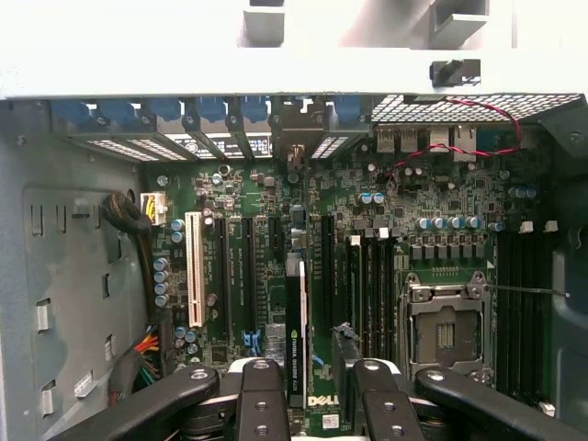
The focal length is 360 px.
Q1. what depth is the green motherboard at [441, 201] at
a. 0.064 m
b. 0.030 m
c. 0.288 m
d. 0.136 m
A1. c.

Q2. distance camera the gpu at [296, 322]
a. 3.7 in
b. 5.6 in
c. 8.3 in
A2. c.

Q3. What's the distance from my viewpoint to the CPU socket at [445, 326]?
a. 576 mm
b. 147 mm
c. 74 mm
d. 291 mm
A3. d.

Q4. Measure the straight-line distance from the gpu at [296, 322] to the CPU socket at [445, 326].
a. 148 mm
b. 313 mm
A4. a.

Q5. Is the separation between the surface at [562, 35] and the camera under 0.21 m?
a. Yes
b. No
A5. b.

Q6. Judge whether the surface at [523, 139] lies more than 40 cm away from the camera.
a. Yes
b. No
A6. b.

